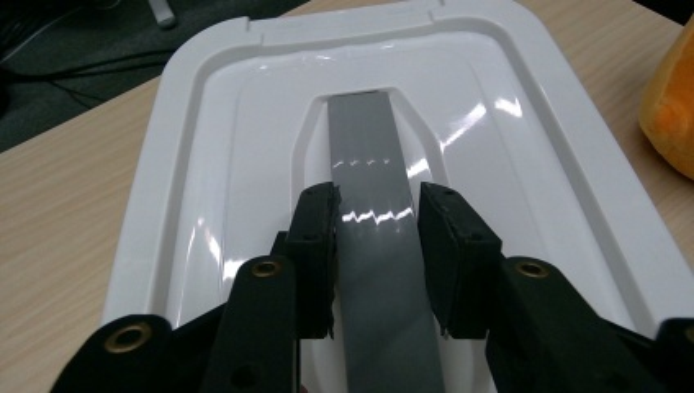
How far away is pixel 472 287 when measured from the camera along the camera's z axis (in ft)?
0.253

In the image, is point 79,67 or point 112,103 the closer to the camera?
point 112,103

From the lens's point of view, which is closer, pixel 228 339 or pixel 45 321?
pixel 228 339

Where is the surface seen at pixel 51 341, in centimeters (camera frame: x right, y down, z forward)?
(-19.9, 9.7, 23.8)

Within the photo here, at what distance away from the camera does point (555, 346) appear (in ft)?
0.170

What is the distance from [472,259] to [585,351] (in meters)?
0.027

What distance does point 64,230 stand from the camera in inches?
10.96

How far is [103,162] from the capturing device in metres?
0.307

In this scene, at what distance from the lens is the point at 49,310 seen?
24.8 cm

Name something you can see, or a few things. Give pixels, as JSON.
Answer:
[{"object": "white lid", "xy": [203, 164]}, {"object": "grey handle", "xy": [369, 148]}]

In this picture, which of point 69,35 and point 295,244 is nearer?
point 295,244

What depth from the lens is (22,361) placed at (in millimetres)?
233

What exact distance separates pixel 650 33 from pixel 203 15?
1.539m

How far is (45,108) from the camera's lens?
126.6 cm

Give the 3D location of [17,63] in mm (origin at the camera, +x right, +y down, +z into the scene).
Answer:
(-1302, -528, 1395)

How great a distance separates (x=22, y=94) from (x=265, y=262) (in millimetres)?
1763

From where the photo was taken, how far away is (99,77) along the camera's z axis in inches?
52.02

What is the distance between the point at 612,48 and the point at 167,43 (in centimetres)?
149.8
